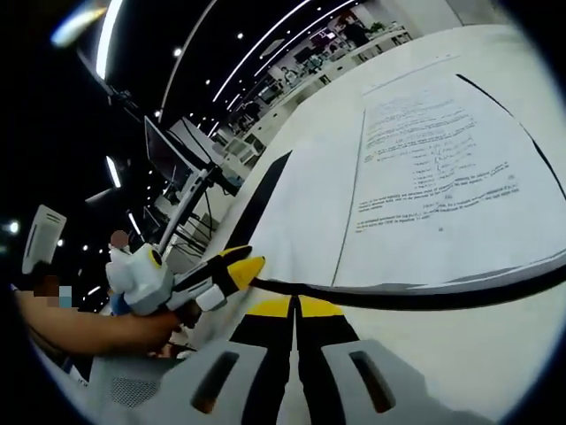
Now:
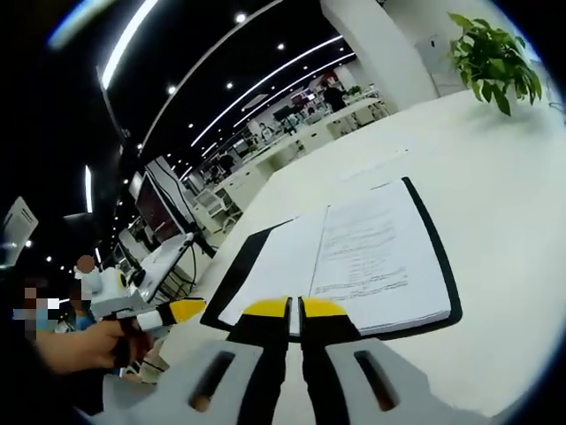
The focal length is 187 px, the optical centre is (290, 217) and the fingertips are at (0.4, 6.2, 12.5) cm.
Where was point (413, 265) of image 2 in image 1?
[515, 160]
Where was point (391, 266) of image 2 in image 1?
[483, 162]
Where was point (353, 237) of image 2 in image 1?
[409, 130]
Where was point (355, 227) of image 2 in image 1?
[408, 119]
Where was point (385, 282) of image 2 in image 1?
[480, 188]
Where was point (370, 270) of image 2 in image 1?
[450, 169]
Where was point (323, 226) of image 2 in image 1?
[361, 128]
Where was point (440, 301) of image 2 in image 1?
out of view
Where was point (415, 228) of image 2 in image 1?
[497, 115]
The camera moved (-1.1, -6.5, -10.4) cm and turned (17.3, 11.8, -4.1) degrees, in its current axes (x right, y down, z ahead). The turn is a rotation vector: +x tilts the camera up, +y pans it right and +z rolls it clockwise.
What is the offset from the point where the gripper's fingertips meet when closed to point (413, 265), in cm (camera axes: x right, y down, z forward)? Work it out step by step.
Same point in image 1: (515, 160)
Lens distortion: too large to triangulate
Depth ≈ 18.8 cm
Right of the camera ≈ 15.2 cm
Down from the camera ≈ 5.9 cm
From the fingertips = (right, down, depth) − fingertips = (15.2, 5.9, 18.8) − (0.4, 6.2, 12.5) = (14.8, -0.3, 6.3) cm
If I closed now, would that point be between the fingertips? no
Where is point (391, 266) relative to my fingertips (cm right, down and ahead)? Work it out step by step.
Same point in image 1: (483, 162)
Lens distortion: too large to triangulate
Depth ≈ 20.9 cm
Right of the camera ≈ 13.0 cm
Down from the camera ≈ 6.4 cm
From the fingertips = (right, down, depth) − fingertips = (13.0, 6.4, 20.9) − (0.4, 6.2, 12.5) = (12.6, 0.2, 8.4) cm
If I closed now, would that point be between the fingertips? no
